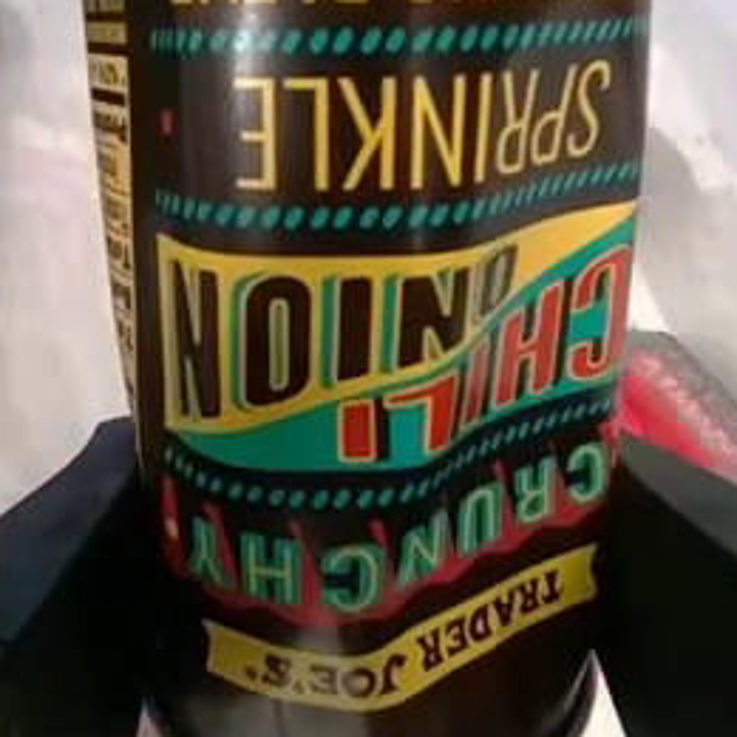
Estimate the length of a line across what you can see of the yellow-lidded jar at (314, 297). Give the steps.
Real size ≈ 4.4 cm
Opposite edges: (117, 297), (627, 297)
Size in the image = 627 - 117 = 510 px
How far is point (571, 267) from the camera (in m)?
0.076
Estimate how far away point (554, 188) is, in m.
0.072
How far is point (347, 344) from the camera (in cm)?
7.0
